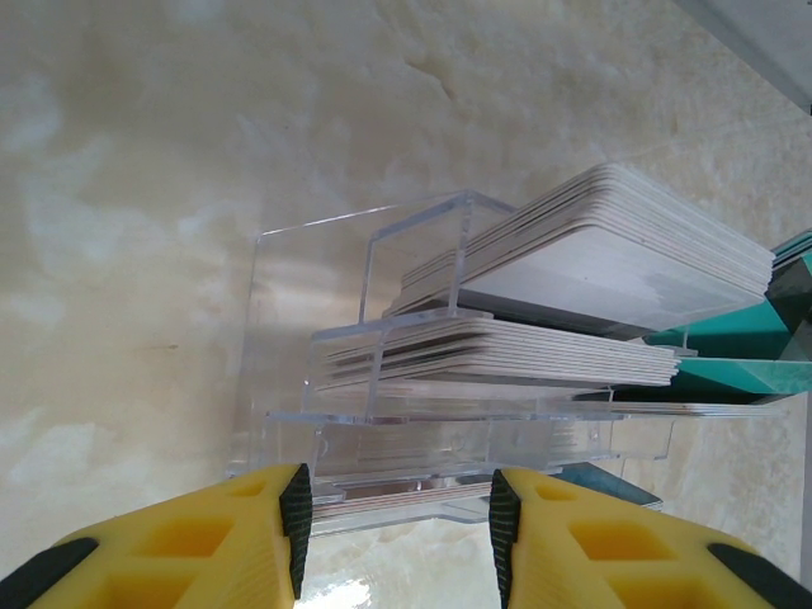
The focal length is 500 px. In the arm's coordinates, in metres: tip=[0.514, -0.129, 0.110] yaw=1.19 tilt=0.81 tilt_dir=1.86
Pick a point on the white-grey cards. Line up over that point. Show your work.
White-grey cards: pixel (596, 254)
Spot straight below the gripper: (226, 414)
Gap right in the image ~ 0.023 m
Gap up in the image ~ 0.044 m
Image right, in the arm's axes = (cos(yaw), sin(yaw)) = (cos(1.19), sin(1.19)) = (0.372, 0.928)
Image up, in the arm's axes = (-sin(yaw), cos(yaw)) = (-0.928, 0.372)
Move = gap right * image right + gap up * image up = 0.023 * (0.372, 0.928) + 0.044 * (-0.928, 0.372) = (-0.032, 0.038) m
Goal = tip + move = (0.514, -0.129) + (-0.032, 0.038) = (0.482, -0.091) m
Length of the move = sqrt((-0.032)**2 + 0.038**2) = 0.050 m
Already lined up (within 0.02 m)? 0.050 >= 0.02, so no
